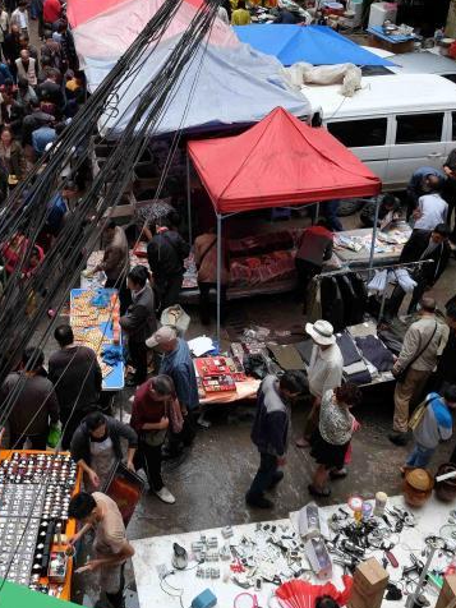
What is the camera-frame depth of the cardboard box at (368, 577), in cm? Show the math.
Edge pixels: (370, 557), (370, 593)
Physical size across the view ~ 26.7 cm
Apparent size = 593 - 557 = 36 px
Focal length ~ 710 px
Distance = focal length * physical size / apparent size = 710 * 26.7 / 36 = 526.6 cm
